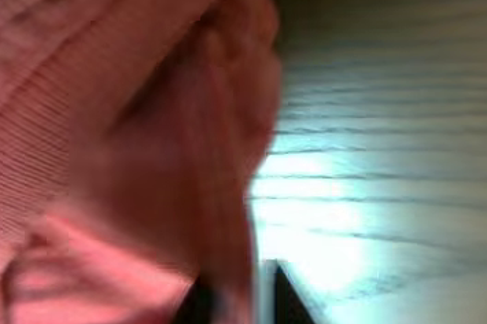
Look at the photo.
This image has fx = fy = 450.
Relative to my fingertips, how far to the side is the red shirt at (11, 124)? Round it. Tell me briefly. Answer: My estimate is 0.04 meters to the left.
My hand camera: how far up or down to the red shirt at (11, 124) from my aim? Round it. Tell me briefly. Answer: The red shirt at (11, 124) is 0.04 meters up.
